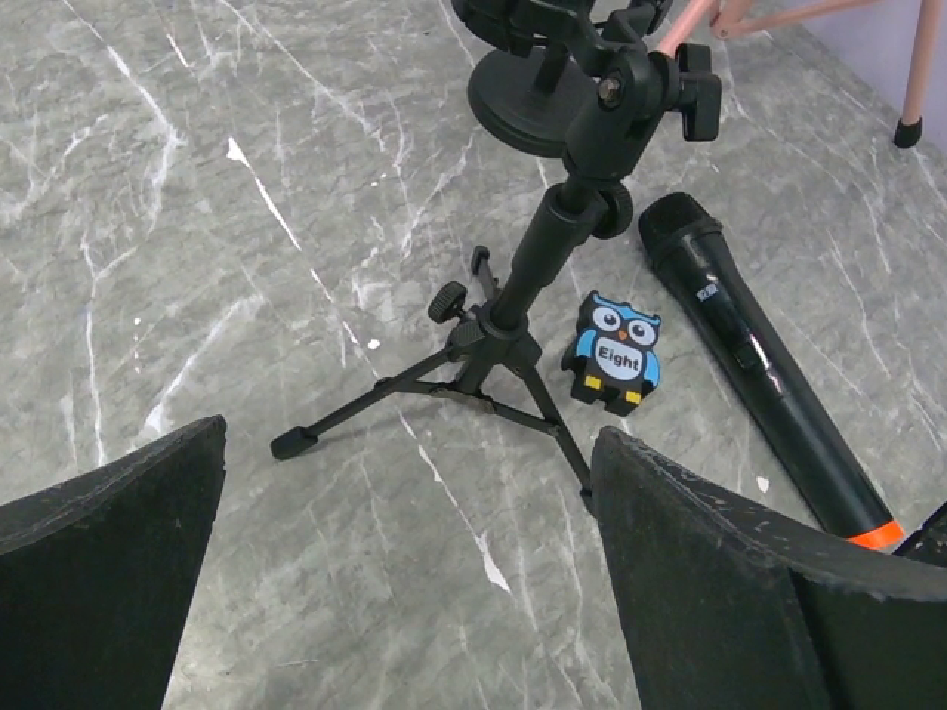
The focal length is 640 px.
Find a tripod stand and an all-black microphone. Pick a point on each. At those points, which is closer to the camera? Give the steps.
Tripod stand: pixel (650, 85), depth ≈ 17.8 cm
All-black microphone: pixel (681, 232), depth ≈ 40.8 cm
Compare the depths: 17.8 < 40.8
Answer: tripod stand
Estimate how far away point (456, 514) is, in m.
0.330
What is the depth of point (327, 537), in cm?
31.1
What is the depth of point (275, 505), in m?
0.313
